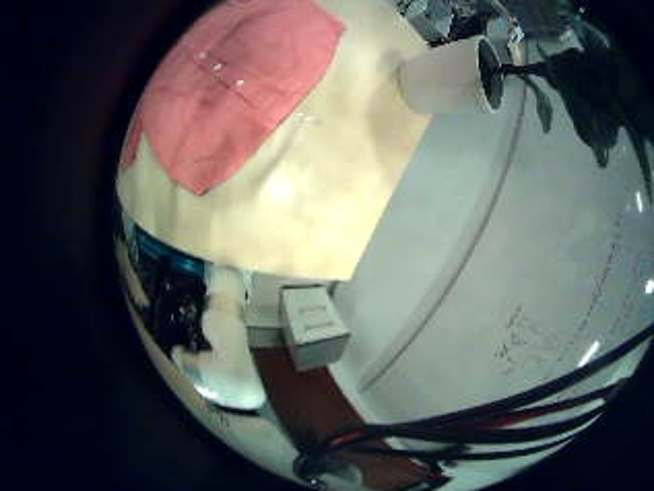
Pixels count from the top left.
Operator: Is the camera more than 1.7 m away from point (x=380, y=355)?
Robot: No.
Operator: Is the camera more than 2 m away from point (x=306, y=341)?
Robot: No.
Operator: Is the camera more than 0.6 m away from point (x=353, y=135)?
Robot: No.
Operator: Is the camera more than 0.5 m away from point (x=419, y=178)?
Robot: Yes.
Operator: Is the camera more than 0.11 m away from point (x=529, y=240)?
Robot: Yes.
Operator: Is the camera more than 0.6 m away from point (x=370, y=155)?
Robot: No.
